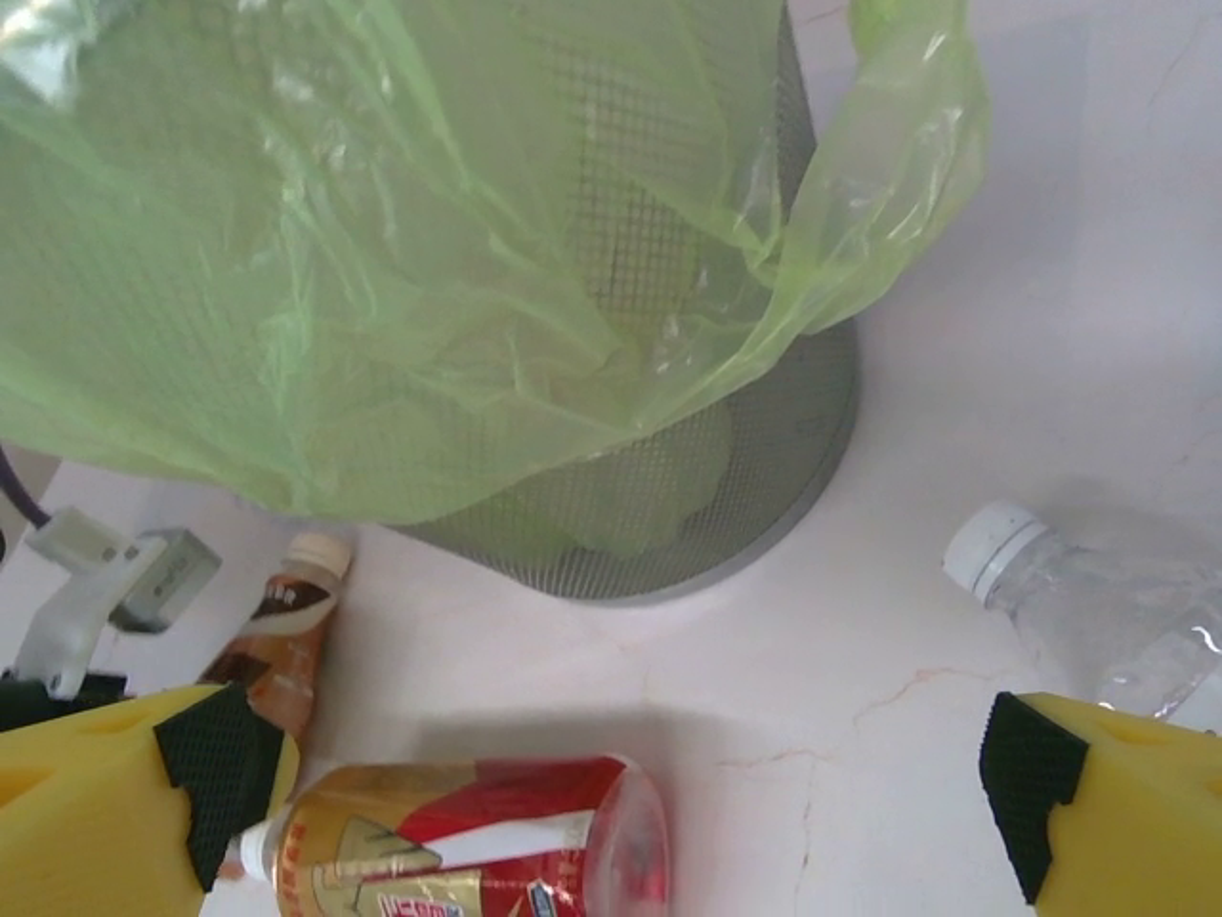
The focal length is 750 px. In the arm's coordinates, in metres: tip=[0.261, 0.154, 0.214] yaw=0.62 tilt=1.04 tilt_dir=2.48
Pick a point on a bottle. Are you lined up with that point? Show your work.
Bottle: at (1121, 625)
Spot straight below the gripper: (878, 822)
Offset right in the image ≈ 0.078 m
Offset up in the image ≈ 0.042 m
Image right, in the arm's axes = (cos(yaw), sin(yaw)) = (cos(0.62), sin(0.62)) = (0.814, 0.581)
Image up, in the arm's axes = (-sin(yaw), cos(yaw)) = (-0.581, 0.814)
Move = offset right · image right + offset up · image up = 0.078 · (0.814, 0.581) + 0.042 · (-0.581, 0.814) = (0.039, 0.080) m
Goal = tip + move = (0.261, 0.154) + (0.039, 0.080) = (0.300, 0.234) m
Length of the move = √(0.039² + 0.080²) = 0.089 m
Lined up (within 0.02 m)? 0.089 ≥ 0.02, so no
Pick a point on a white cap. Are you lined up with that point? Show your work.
White cap: at (1003, 526)
Spot straight below the gripper: (878, 822)
Offset right in the image ≈ 0.057 m
Offset up in the image ≈ 0.080 m
Image right, in the arm's axes = (cos(yaw), sin(yaw)) = (cos(0.62), sin(0.62)) = (0.814, 0.581)
Image up, in the arm's axes = (-sin(yaw), cos(yaw)) = (-0.581, 0.814)
Move = offset right · image right + offset up · image up = 0.057 · (0.814, 0.581) + 0.080 · (-0.581, 0.814) = (0.000, 0.098) m
Goal = tip + move = (0.261, 0.154) + (0.000, 0.098) = (0.261, 0.252) m
Length of the move = √(0.000² + 0.098²) = 0.098 m
Lined up (within 0.02 m)? 0.098 ≥ 0.02, so no
